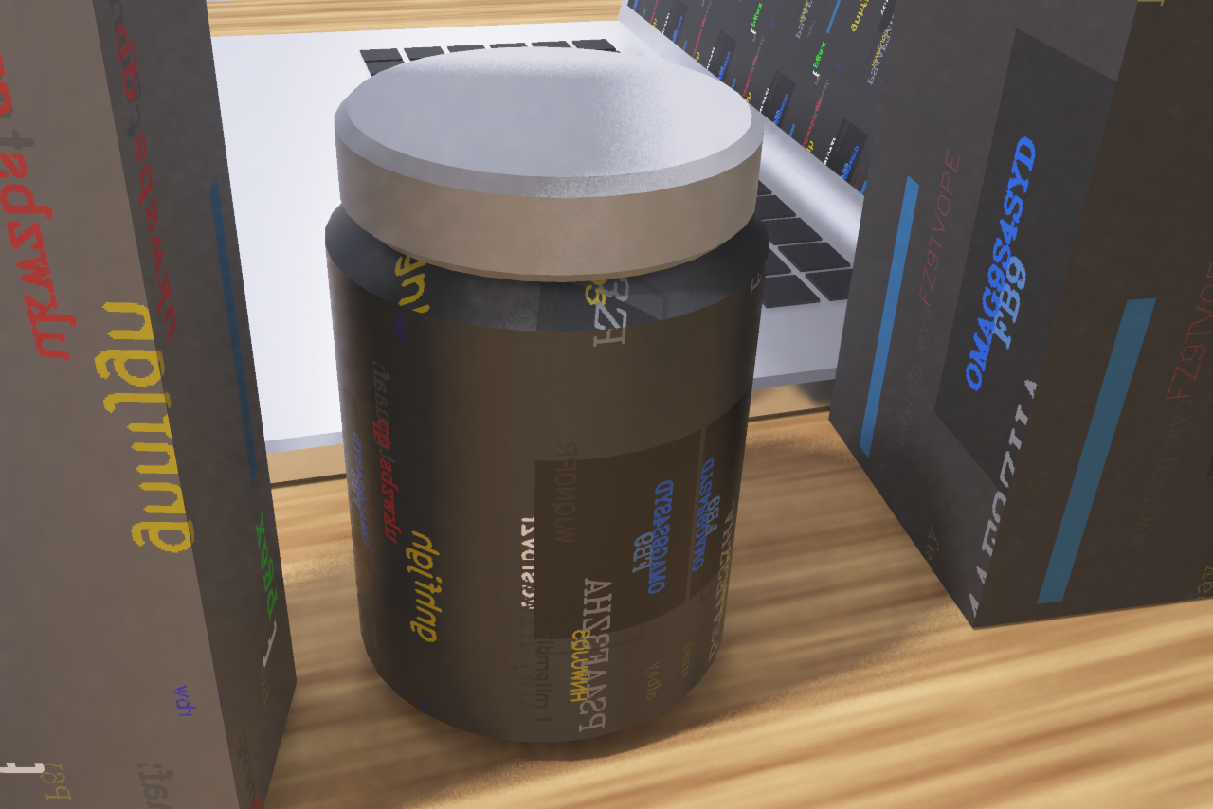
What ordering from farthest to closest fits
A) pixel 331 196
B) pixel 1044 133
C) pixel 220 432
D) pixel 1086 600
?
pixel 331 196 > pixel 1086 600 > pixel 1044 133 > pixel 220 432

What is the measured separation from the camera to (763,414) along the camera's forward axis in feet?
0.990

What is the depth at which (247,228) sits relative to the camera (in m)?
0.361

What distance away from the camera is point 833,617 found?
242 millimetres

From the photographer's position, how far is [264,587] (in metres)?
0.194

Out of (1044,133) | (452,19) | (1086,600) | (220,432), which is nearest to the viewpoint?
(220,432)

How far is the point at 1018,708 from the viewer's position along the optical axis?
0.223 meters

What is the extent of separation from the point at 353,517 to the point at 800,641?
0.297ft

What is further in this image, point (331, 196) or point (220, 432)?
point (331, 196)

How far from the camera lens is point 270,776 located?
20.1 cm

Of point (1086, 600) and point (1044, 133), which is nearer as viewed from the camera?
point (1044, 133)

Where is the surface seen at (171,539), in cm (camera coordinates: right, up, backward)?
(-5.5, -1.7, -15.4)

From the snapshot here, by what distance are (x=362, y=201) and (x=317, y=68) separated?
359 millimetres

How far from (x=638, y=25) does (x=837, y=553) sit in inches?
14.46

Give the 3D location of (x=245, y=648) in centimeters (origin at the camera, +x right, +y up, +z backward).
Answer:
(-5.5, -3.7, -18.3)

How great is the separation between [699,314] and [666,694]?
7.4 cm

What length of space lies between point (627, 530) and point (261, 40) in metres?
0.421

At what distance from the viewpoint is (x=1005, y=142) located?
0.213 metres

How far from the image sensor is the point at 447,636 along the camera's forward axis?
0.195 m

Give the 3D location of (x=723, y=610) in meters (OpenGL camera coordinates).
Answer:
(0.021, -0.038, -0.220)

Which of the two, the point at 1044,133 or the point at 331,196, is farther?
the point at 331,196

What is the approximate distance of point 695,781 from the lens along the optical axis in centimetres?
20.5
